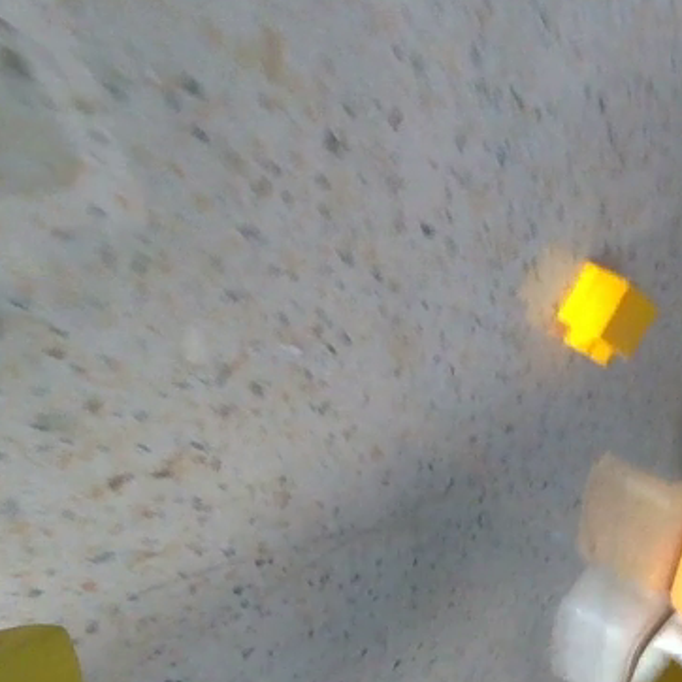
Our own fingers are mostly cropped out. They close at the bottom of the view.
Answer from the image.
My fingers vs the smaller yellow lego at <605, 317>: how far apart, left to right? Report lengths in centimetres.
4.9 cm to the right

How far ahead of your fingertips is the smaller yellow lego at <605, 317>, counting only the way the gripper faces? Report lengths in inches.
5.4 in

